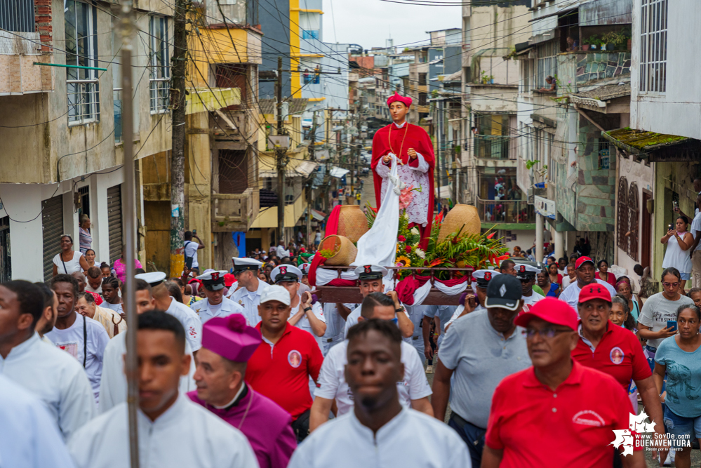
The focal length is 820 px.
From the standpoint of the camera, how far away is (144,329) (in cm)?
329

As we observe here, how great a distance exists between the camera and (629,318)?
8523 millimetres

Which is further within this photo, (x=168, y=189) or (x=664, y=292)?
(x=168, y=189)

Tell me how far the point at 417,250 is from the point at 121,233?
11184 mm

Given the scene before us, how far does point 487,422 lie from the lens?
5035mm

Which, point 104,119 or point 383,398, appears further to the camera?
point 104,119

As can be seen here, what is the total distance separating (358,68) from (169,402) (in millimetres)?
18704

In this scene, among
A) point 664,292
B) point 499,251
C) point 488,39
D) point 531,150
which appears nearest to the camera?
point 664,292

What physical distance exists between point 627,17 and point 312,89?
42543 mm

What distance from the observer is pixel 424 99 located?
63.4 meters

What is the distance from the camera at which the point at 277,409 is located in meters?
3.82

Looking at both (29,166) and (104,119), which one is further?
(104,119)

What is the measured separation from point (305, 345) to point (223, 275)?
3.04 meters

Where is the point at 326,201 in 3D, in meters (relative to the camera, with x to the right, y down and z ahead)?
(-1.69, -2.29, 57.94)

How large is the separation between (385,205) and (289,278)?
247cm

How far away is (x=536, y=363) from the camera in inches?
155

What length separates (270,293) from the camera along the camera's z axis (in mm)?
5652

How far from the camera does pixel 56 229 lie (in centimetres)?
1484

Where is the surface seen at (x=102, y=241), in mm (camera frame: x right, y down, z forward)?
(-5269, 164, 17391)

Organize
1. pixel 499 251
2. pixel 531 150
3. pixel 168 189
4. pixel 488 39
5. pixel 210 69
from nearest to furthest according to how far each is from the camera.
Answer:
1. pixel 499 251
2. pixel 168 189
3. pixel 210 69
4. pixel 531 150
5. pixel 488 39

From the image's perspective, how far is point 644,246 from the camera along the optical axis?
1897cm

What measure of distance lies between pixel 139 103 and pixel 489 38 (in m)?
29.3

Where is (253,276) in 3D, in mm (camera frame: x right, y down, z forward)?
(-1052, 457, 8883)
